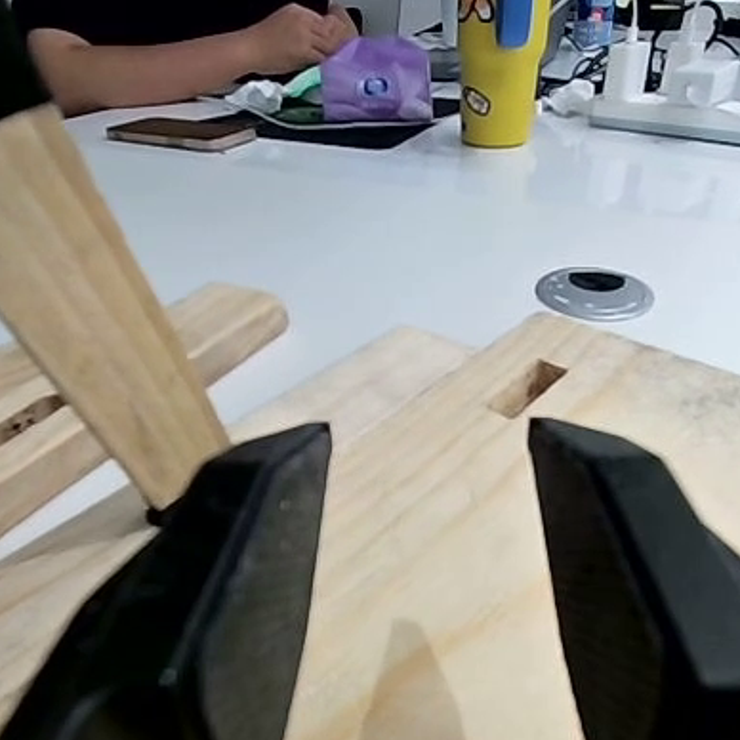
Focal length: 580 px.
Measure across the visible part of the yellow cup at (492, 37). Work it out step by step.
Actual size ≈ 7.8 cm
Edges: (458, 37), (546, 39)
Size in the image = √((546 − 458)² + (39 − 37)²) = 88 px
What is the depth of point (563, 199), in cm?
42.8
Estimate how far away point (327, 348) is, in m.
0.258
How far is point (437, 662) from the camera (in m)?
0.114
